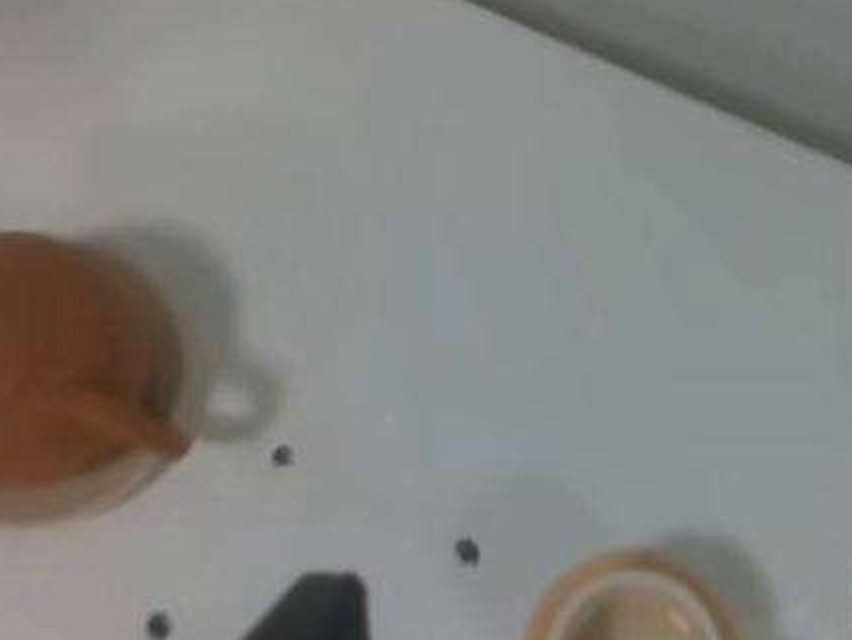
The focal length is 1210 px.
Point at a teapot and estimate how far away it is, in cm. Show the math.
Pixel: (32, 370)
Edge pixels: (55, 241), (55, 481)
Apparent size = 481 - 241 = 240 px
Actual size ≈ 8.4 cm
Depth = focal length · actual size / apparent size = 1210 · 8.4 / 240 = 42.4 cm
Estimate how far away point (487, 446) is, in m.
0.455
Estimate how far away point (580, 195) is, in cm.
48.5
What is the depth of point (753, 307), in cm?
46.6
